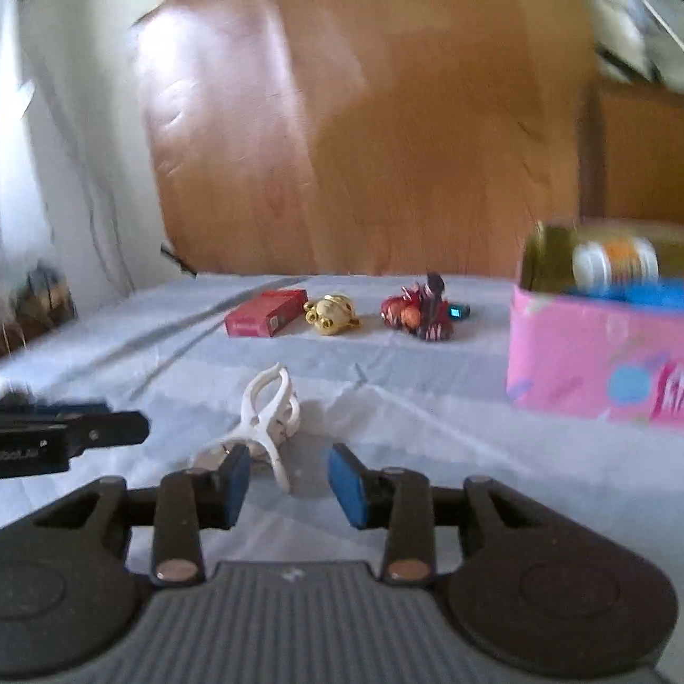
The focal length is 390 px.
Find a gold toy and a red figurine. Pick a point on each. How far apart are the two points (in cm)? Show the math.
Gold toy: pixel (331, 314), depth: about 35.6 cm
Red figurine: pixel (421, 311), depth: about 30.7 cm
Gap across the image: about 6.9 cm
Depth gap = 35.6 - 30.7 = 4.9 cm
Straight-line distance = sqrt(gap across the image^2 + depth gap^2) = sqrt(6.9^2 + 4.9^2) = 8.5 cm
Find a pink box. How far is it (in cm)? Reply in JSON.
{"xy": [599, 358], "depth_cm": 16.8}
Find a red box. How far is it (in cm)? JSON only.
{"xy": [265, 312], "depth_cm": 39.3}
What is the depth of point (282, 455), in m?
0.22
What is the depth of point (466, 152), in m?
0.40
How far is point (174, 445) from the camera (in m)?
0.26
